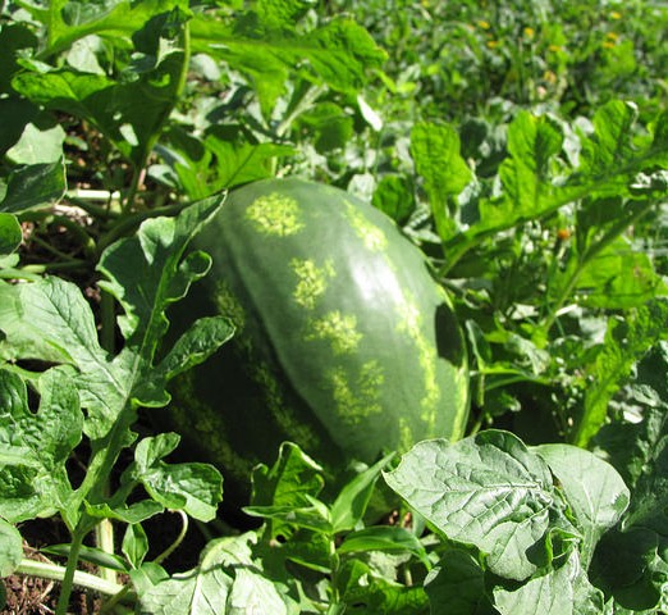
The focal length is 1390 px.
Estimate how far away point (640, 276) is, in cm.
116.6
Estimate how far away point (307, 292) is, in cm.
97.6
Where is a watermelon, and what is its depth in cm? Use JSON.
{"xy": [316, 335], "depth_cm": 96.9}
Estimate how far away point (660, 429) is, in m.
0.913
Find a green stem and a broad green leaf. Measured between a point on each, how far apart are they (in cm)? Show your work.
Green stem: at (160, 122), depth ≈ 107.5 cm
Broad green leaf: at (548, 177), depth ≈ 108.0 cm
Difference in the image plane ≈ 30.3 cm
Depth difference = 108.0 - 107.5 = 0.5 cm
Straight-line distance = √(difference in the image plane² + depth difference²) = √(30.3² + 0.5²) = 30.3 cm
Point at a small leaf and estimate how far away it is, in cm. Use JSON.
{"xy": [481, 495], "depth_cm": 79.7}
